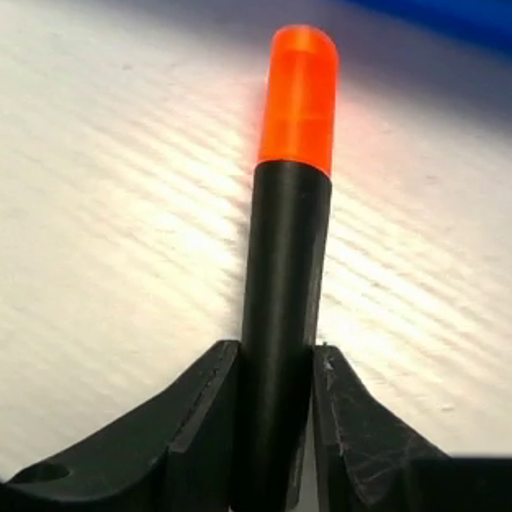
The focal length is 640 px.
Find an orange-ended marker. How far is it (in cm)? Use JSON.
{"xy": [293, 172], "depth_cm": 14.2}
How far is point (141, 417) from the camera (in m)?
0.098
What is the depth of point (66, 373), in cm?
14.7
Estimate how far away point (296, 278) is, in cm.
14.1
